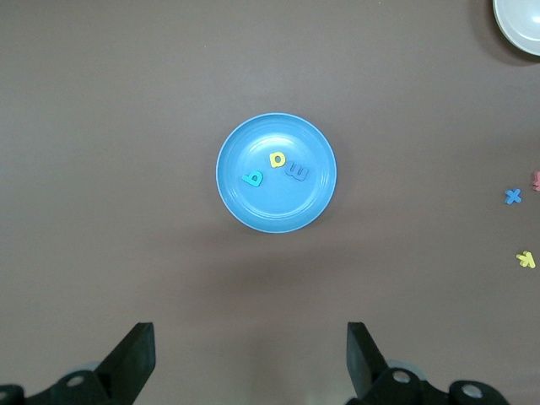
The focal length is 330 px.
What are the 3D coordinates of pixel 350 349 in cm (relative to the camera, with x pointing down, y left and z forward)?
(6.3, -3.4, 14.2)

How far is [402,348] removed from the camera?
61.8 cm

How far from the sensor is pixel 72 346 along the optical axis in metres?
0.614

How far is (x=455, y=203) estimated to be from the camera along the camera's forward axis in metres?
0.572

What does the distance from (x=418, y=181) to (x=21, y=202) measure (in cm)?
69.3

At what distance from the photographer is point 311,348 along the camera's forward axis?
0.618 meters

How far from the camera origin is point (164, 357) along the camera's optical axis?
620 millimetres

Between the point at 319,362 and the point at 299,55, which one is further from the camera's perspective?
the point at 319,362

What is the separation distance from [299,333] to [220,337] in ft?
0.490

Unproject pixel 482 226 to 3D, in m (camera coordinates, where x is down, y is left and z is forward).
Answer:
(0.037, -0.374, 0.579)

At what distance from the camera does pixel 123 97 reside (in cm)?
53.8

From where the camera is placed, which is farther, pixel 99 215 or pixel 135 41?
pixel 99 215

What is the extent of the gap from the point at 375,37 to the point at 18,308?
0.791 metres

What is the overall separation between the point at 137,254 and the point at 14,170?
25.1 cm

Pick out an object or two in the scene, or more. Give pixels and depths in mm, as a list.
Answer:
- blue plate (276, 212): 564 mm

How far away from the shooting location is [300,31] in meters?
0.522

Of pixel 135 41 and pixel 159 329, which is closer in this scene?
pixel 135 41

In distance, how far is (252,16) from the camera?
20.38 inches
